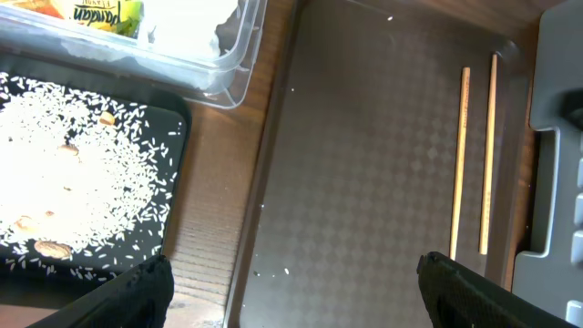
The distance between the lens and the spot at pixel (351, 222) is 0.32 meters.
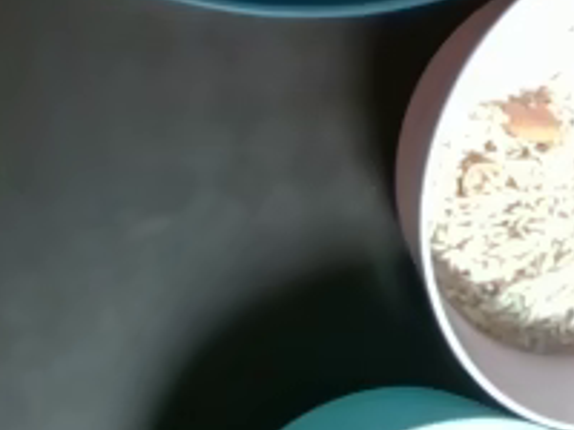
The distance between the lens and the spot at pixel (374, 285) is 0.25 meters.
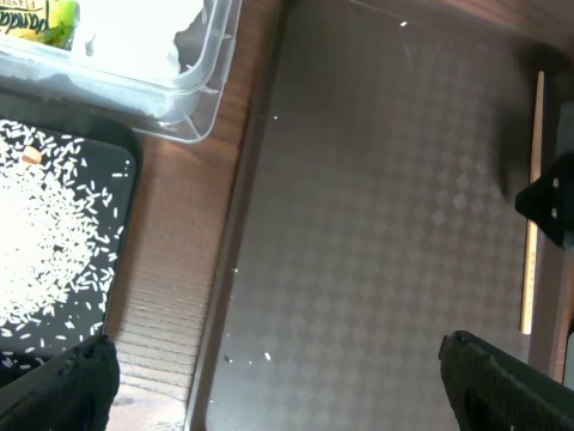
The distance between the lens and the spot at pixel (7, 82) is 0.26 meters.
